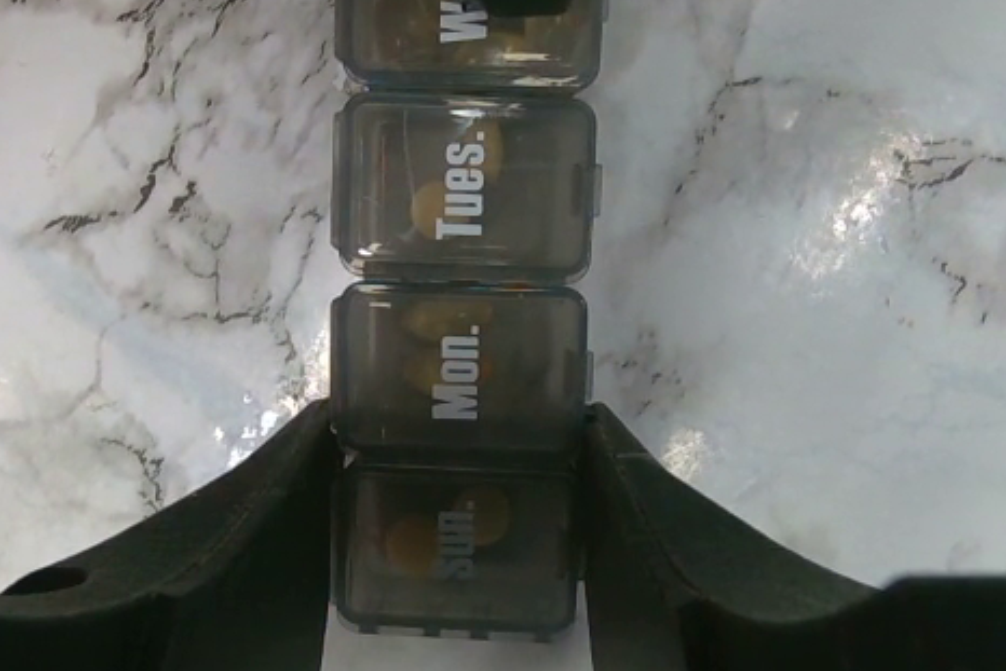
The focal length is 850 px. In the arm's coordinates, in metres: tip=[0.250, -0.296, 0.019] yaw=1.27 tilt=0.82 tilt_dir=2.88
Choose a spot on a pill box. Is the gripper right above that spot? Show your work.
Pill box: at (456, 188)
Going straight down, the gripper lands at: (461, 425)
Gap right in the image ≈ 0.001 m
Gap up in the image ≈ 0.039 m
Image right, in the arm's axes = (cos(yaw), sin(yaw)) = (cos(1.27), sin(1.27)) = (0.296, 0.955)
Image up, in the arm's axes = (-sin(yaw), cos(yaw)) = (-0.955, 0.296)
Move = gap right × image right + gap up × image up = 0.001 × (0.296, 0.955) + 0.039 × (-0.955, 0.296) = (-0.037, 0.012) m
Target = tip + move = (0.250, -0.296) + (-0.037, 0.012) = (0.213, -0.284) m
Length of the move = √((-0.037)² + 0.012²) = 0.039 m
Lined up (within 0.02 m)? 0.039 ≥ 0.02, so no
